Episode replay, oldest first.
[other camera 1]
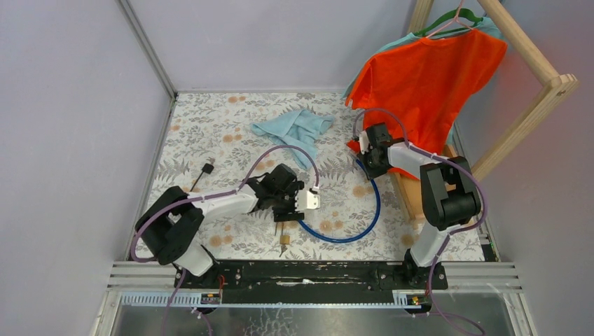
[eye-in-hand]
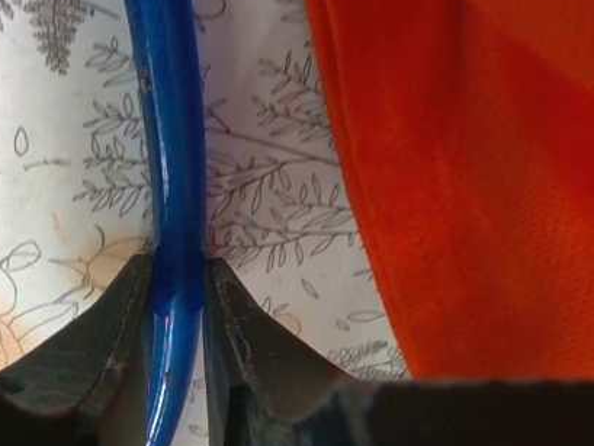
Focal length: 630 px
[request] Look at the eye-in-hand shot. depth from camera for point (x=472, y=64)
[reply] 12.0 cm.
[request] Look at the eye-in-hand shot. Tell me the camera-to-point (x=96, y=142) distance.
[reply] 13.0 cm.
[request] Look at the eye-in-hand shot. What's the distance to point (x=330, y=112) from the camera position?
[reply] 13.4 cm.
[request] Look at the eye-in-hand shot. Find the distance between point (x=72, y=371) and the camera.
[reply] 7.7 cm.
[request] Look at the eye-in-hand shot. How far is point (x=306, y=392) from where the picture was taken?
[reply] 7.4 cm.
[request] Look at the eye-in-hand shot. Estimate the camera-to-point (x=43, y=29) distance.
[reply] 11.5 cm.
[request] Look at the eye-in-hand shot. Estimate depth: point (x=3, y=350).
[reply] 15.4 cm.
